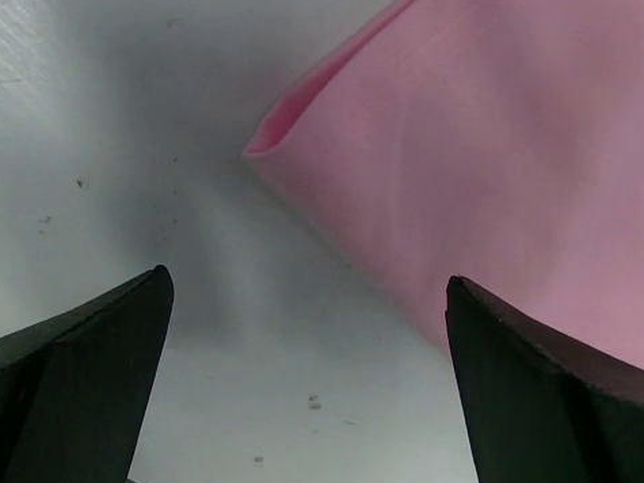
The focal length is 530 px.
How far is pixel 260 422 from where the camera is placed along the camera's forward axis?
0.209m

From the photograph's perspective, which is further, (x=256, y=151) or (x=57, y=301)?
(x=57, y=301)

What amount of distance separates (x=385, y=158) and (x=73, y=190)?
8.4 cm

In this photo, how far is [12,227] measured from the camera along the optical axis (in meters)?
0.144

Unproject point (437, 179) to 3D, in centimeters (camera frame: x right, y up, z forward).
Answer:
(3.3, 1.8, 15.3)

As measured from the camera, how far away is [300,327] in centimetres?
18.1

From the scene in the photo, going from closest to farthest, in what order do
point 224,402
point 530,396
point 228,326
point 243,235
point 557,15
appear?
point 530,396
point 557,15
point 243,235
point 228,326
point 224,402

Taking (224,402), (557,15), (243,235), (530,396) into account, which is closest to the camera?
(530,396)

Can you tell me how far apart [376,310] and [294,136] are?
0.232ft

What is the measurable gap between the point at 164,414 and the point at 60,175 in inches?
4.01

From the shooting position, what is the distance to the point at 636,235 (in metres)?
0.177

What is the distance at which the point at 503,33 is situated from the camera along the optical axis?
0.130m

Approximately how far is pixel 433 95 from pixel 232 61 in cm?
5.2

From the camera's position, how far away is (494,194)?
0.523 ft

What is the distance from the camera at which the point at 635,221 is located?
17.4 cm

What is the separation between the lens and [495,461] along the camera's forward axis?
0.106 meters

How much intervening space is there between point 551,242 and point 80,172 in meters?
0.144

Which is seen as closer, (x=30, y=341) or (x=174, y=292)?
(x=30, y=341)

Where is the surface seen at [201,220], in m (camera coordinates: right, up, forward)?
(-0.034, 0.006, 0.151)

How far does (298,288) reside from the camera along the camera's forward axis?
6.73 inches

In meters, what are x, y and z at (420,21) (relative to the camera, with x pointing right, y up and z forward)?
(0.024, 0.053, 0.126)

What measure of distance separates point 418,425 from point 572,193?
4.58 inches

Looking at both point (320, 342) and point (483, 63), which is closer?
point (483, 63)
